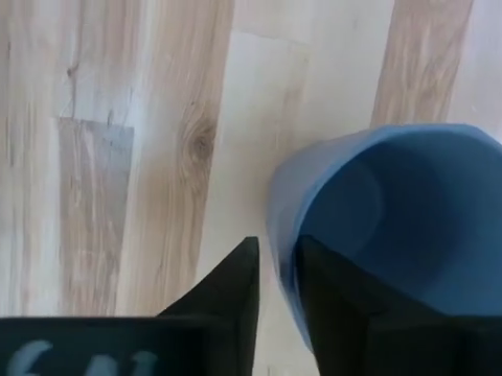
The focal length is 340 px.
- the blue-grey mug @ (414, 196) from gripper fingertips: 95 millimeters
